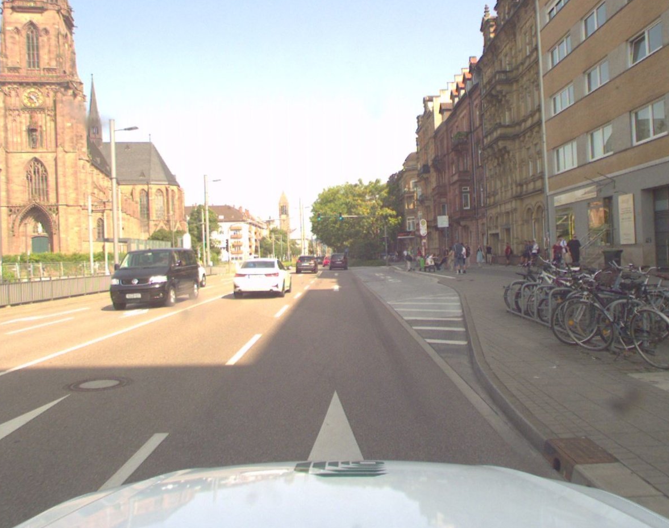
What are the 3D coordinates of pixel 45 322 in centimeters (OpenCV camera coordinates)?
(-774, 153, 1473)

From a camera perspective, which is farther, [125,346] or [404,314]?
[404,314]

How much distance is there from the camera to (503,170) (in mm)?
41458

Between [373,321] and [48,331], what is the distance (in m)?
7.33

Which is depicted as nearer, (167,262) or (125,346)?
(125,346)

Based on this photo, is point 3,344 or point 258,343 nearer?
point 258,343

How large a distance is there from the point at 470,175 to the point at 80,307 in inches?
1570

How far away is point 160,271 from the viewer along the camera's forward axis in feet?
58.1

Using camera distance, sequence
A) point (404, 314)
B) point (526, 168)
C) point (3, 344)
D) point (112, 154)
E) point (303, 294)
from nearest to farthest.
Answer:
point (3, 344)
point (404, 314)
point (303, 294)
point (112, 154)
point (526, 168)

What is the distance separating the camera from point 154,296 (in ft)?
57.0

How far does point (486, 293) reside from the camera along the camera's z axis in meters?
15.7

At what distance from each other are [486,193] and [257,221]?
2390 cm

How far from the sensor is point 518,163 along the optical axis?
3876 centimetres

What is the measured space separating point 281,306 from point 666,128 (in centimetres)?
1786

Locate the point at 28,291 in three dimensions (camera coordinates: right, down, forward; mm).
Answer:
(-11134, 967, 20001)

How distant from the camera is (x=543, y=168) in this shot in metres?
34.8

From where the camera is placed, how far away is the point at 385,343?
907 cm

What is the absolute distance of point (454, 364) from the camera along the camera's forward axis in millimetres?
7441

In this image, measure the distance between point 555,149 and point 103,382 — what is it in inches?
1248

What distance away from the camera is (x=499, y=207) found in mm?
42803

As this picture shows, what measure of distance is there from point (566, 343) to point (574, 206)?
81.7 ft

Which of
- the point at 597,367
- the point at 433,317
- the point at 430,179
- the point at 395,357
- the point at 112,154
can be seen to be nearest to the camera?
the point at 597,367

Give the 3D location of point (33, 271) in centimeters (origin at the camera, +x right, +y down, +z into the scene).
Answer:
(-4356, 94, 7927)
